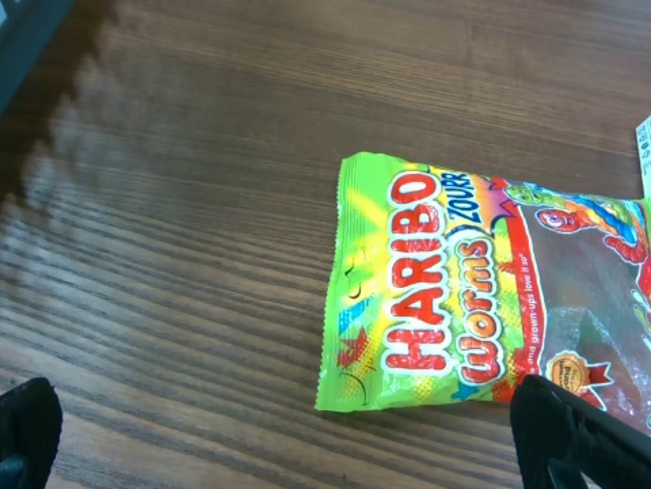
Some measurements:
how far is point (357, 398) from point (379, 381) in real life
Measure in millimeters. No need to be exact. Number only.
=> 12
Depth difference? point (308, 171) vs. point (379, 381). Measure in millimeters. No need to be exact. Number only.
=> 71
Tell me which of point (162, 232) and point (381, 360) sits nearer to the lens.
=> point (381, 360)
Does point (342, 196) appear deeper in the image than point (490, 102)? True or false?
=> False.
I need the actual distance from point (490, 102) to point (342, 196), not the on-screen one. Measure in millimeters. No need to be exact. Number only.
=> 136
